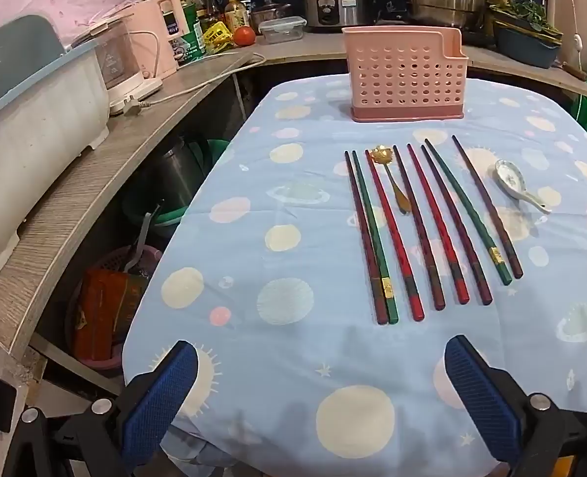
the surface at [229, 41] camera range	34.6 inches
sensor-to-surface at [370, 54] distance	14.2 inches
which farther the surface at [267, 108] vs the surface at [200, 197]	The surface at [267, 108]
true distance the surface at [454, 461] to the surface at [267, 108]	22.8 inches
